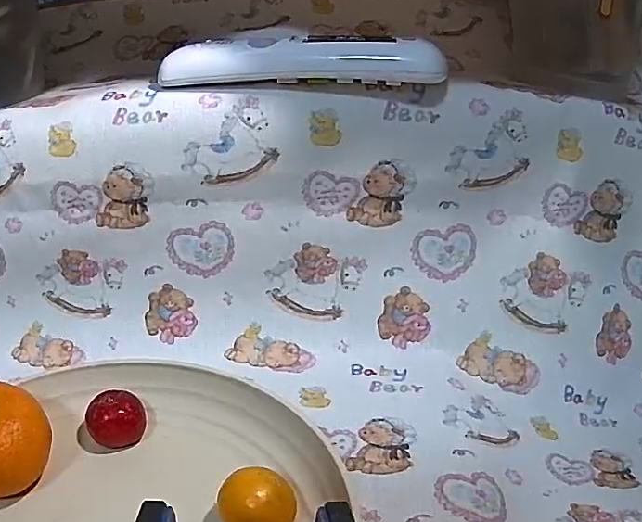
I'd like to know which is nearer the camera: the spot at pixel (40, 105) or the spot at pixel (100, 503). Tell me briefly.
The nearer one is the spot at pixel (100, 503).
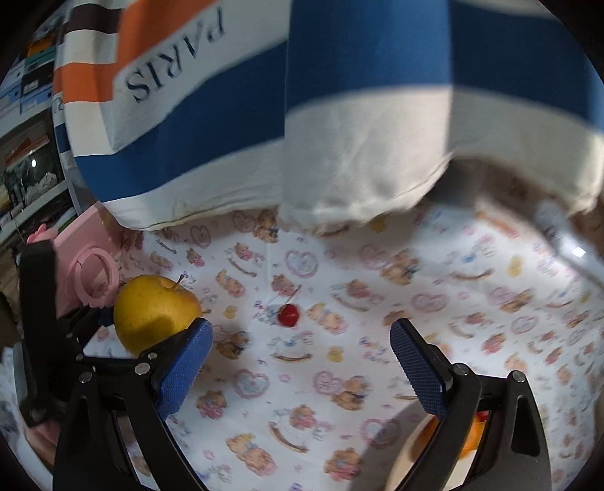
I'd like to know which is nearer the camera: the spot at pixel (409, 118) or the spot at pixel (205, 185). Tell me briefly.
The nearer one is the spot at pixel (409, 118).
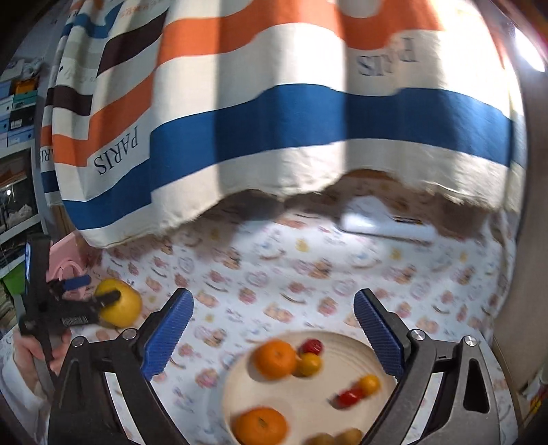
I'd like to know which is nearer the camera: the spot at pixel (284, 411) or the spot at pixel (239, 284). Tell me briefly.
The nearer one is the spot at pixel (284, 411).
